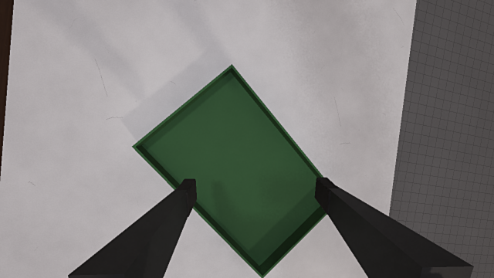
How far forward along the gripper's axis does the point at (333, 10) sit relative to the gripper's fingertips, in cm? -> 10.8 cm
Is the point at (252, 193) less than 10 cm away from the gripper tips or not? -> yes
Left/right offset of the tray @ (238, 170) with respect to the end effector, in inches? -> 0.6 in to the left
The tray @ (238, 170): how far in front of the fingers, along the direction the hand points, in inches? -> 2.3 in
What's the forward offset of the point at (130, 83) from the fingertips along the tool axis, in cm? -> 6.2 cm
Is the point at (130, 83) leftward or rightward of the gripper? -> left
